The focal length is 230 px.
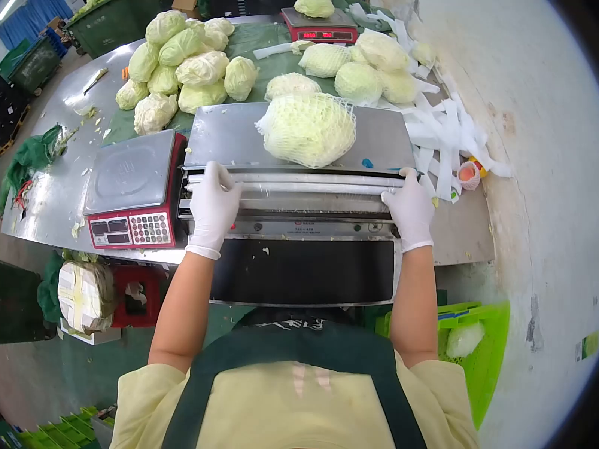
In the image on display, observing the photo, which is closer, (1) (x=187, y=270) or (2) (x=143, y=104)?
(1) (x=187, y=270)

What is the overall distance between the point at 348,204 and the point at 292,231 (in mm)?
121

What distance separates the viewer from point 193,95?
574 millimetres

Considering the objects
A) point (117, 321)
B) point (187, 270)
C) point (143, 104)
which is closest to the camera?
point (187, 270)

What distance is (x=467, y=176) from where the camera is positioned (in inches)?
24.03

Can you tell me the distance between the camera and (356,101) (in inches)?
24.73

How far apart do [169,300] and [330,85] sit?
2.612 feet

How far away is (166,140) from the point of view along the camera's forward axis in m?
0.502

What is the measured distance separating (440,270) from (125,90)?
1514mm

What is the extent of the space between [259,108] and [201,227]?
0.310 m

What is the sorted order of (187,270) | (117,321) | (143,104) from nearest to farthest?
1. (187,270)
2. (143,104)
3. (117,321)

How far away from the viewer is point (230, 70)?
21.30 inches

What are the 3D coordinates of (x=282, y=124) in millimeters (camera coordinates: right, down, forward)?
(-24, -160, 343)

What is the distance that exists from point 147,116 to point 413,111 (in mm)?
869

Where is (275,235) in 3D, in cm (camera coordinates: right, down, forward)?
(-4.8, 2.2, 45.8)

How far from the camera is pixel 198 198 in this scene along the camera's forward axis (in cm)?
32.5

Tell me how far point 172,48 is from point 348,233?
0.735 m

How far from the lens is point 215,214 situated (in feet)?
1.044

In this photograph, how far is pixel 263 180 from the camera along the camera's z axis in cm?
41.3

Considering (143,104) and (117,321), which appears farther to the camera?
(117,321)

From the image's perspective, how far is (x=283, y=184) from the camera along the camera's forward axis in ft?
1.377

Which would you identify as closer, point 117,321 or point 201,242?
point 201,242

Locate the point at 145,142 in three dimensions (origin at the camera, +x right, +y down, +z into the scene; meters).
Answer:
(-0.419, -0.229, 0.504)
